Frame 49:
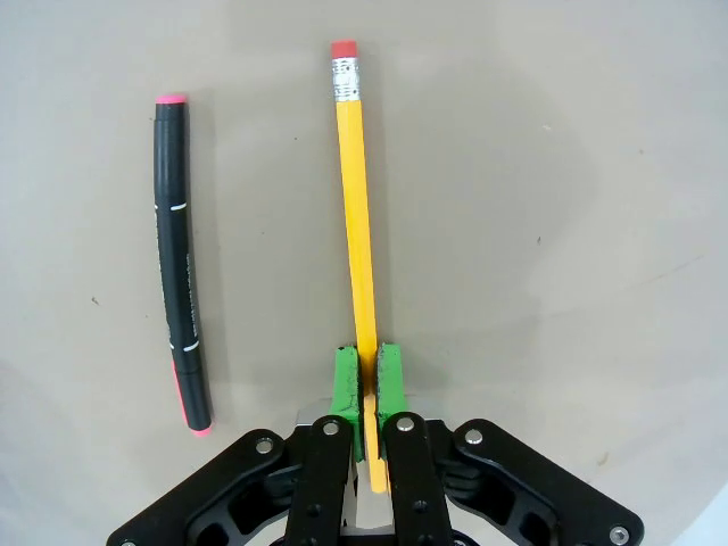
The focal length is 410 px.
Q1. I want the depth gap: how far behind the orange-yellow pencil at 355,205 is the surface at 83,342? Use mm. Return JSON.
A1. {"result_mm": 23}

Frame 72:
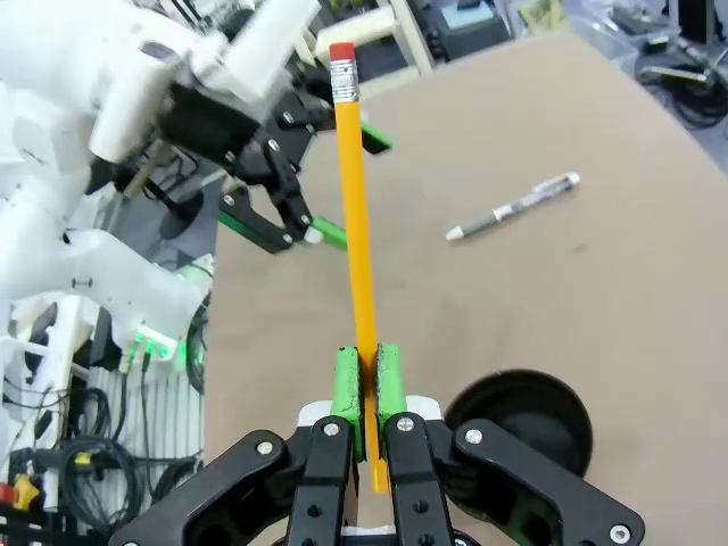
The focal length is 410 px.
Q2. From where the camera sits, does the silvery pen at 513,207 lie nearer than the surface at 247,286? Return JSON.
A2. {"result": true}

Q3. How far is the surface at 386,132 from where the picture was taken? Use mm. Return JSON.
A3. {"result_mm": 511}

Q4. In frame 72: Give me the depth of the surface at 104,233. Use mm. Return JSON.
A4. {"result_mm": 551}

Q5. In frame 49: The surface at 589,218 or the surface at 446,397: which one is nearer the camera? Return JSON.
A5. {"result": "surface at 589,218"}

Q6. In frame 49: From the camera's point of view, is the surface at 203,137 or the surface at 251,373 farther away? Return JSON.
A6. {"result": "surface at 251,373"}

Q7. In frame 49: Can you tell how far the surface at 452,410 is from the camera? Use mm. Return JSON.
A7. {"result_mm": 166}

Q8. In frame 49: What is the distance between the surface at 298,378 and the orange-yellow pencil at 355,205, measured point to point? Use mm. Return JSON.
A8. {"result_mm": 72}

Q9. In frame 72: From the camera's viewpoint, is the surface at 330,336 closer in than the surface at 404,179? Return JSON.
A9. {"result": true}

